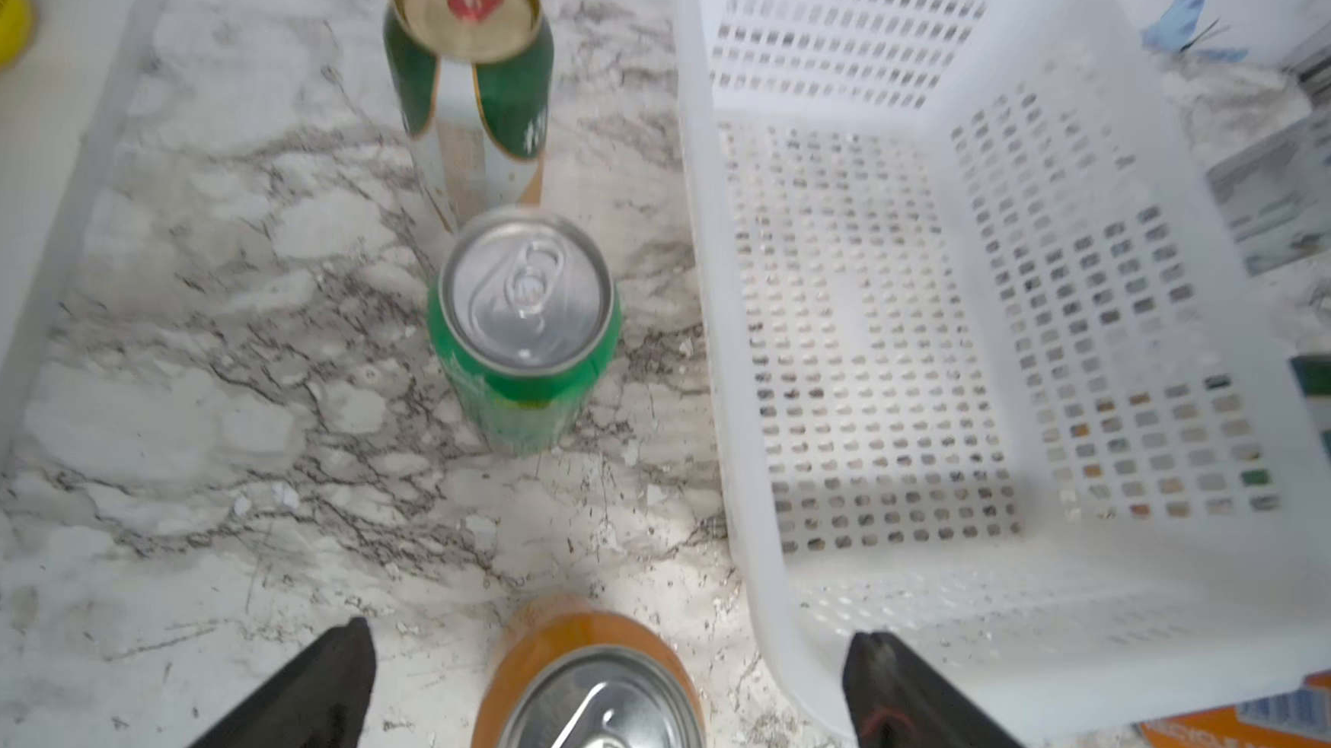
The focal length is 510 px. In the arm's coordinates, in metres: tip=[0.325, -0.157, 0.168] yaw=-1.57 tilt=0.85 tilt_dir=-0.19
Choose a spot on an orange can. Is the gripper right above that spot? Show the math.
Orange can: pixel (587, 730)
Going straight down, the gripper lands at: (539, 602)
Gap right in the image ≈ 0.004 m
Gap up in the image ≈ -0.023 m
Image right, in the arm's axes = (cos(yaw), sin(yaw)) = (cos(-1.57), sin(-1.57)) = (0.001, -1.000)
Image up, in the arm's axes = (-sin(yaw), cos(yaw)) = (1.000, 0.001)
Move = gap right × image right + gap up × image up = 0.004 × (0.001, -1.000) + (-0.023) × (1.000, 0.001) = (-0.023, -0.004) m
New position = tip + move = (0.325, -0.157) + (-0.023, -0.004) = (0.302, -0.161) m
Length of the move = √((-0.023)² + (-0.004)²) = 0.023 m
Lined up (within 0.02 m)? 0.023 ≥ 0.02, so no
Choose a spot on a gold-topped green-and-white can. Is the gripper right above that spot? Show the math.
Gold-topped green-and-white can: pixel (465, 29)
Going straight down, the gripper lands at: (539, 602)
Gap right in the image ≈ -0.045 m
Gap up in the image ≈ 0.187 m
Image right, in the arm's axes = (cos(yaw), sin(yaw)) = (cos(-1.57), sin(-1.57)) = (0.001, -1.000)
Image up, in the arm's axes = (-sin(yaw), cos(yaw)) = (1.000, 0.001)
Move = gap right × image right + gap up × image up = -0.045 × (0.001, -1.000) + 0.187 × (1.000, 0.001) = (0.187, 0.045) m
New position = tip + move = (0.325, -0.157) + (0.187, 0.045) = (0.512, -0.112) m
Length of the move = √(0.187² + 0.045²) = 0.192 m
Lined up (within 0.02 m)? 0.192 ≥ 0.02, so no
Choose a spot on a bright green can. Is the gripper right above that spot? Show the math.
Bright green can: pixel (521, 302)
Going straight down, the gripper lands at: (539, 602)
Gap right in the image ≈ -0.019 m
Gap up in the image ≈ 0.086 m
Image right, in the arm's axes = (cos(yaw), sin(yaw)) = (cos(-1.57), sin(-1.57)) = (0.001, -1.000)
Image up, in the arm's axes = (-sin(yaw), cos(yaw)) = (1.000, 0.001)
Move = gap right × image right + gap up × image up = -0.019 × (0.001, -1.000) + 0.086 × (1.000, 0.001) = (0.086, 0.019) m
New position = tip + move = (0.325, -0.157) + (0.086, 0.019) = (0.411, -0.138) m
Length of the move = √(0.086² + 0.019²) = 0.088 m
Lined up (within 0.02 m)? 0.088 ≥ 0.02, so no
